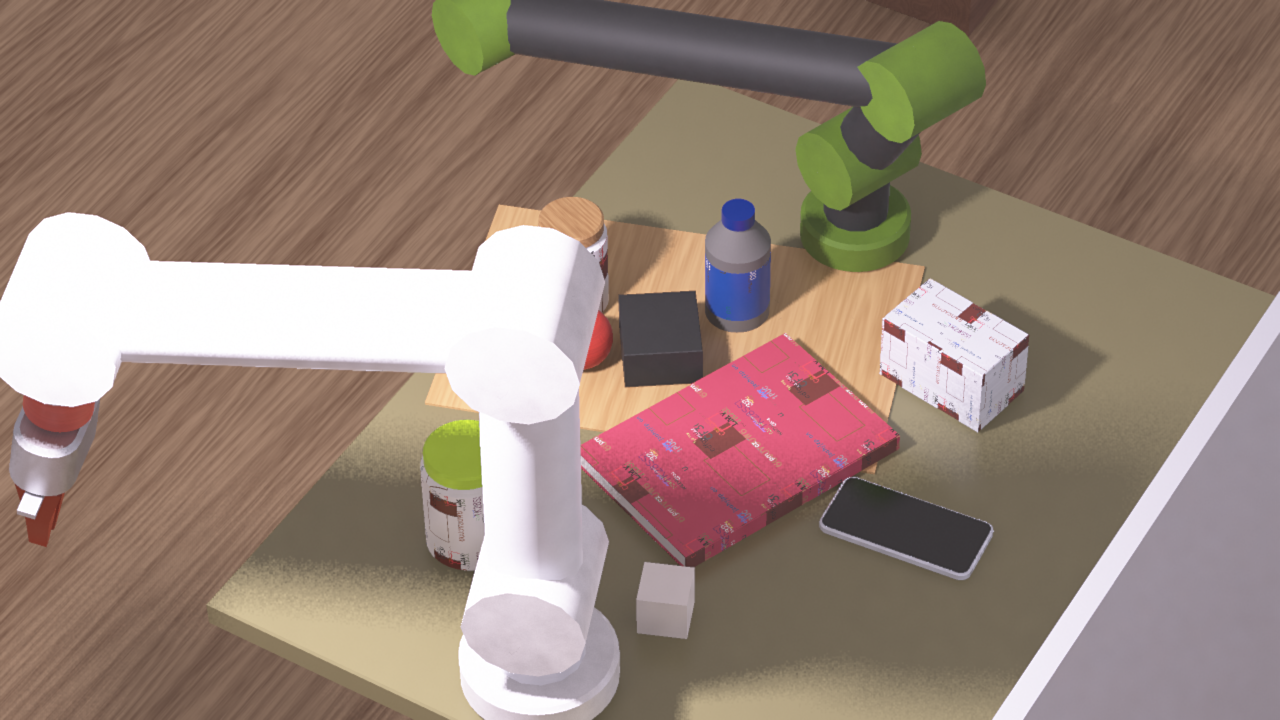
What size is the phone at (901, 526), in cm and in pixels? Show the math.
Physical size ≈ 14.1 cm
Endpoints: (830, 502), (981, 554)
Size in pixels = √((981 − 830)² + (554 − 502)²) = 160 px
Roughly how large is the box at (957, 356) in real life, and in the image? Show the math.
Physical size ≈ 14.0 cm
Endpoints: (887, 315), (1020, 393)
Size in pixels = √((1020 − 887)² + (393 − 315)²) = 154 px
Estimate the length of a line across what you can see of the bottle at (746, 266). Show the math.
Physical size ≈ 5.9 cm
Endpoints: (705, 266), (770, 266)
Size in pixels = 770 − 705 = 65 px
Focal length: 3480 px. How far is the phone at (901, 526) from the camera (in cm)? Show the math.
Depth = focal length × physical size ÷ size in pixels = 3480 × 14.1 ÷ 160 = 306.7 cm
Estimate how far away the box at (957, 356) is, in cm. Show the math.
Depth = focal length × physical size ÷ size in pixels = 3480 × 14.0 ÷ 154 = 316.4 cm
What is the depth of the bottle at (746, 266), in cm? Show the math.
Depth = focal length × physical size ÷ size in pixels = 3480 × 5.9 ÷ 65 = 315.9 cm
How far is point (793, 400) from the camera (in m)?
3.112
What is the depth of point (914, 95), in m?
3.025
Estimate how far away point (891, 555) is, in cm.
300.3
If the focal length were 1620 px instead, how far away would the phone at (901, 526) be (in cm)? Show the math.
Depth = focal length × physical size ÷ size in pixels = 1620 × 14.1 ÷ 160 = 142.8 cm
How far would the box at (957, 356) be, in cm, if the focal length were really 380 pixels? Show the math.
Depth = focal length × physical size ÷ size in pixels = 380 × 14.0 ÷ 154 = 34.5 cm
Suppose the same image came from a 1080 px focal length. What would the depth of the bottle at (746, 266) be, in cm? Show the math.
Depth = focal length × physical size ÷ size in pixels = 1080 × 5.9 ÷ 65 = 98.0 cm
